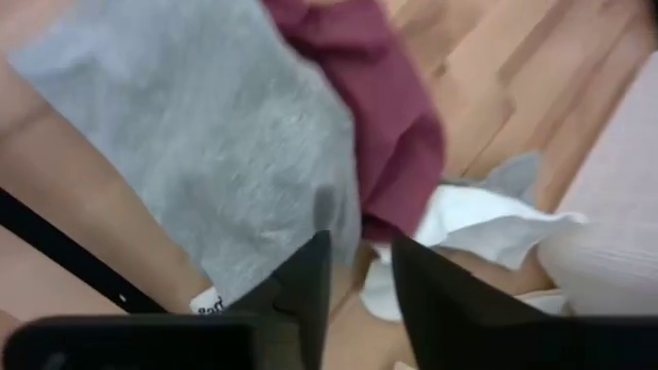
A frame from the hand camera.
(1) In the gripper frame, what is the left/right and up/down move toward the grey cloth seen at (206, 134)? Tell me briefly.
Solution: The move is 7.6 centimeters left and 2.3 centimeters up.
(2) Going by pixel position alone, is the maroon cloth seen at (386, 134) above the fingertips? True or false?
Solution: True.
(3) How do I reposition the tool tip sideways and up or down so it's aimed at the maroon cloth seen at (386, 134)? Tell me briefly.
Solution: The offset is 2.2 centimeters right and 1.8 centimeters up.
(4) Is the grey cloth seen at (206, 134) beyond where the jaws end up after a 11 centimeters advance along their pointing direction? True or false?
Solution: false
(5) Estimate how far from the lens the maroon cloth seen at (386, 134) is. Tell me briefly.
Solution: Close to 19.8 centimeters.
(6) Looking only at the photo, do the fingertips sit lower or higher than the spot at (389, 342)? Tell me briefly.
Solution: In the photo, the fingertips appear higher than the spot at (389, 342).
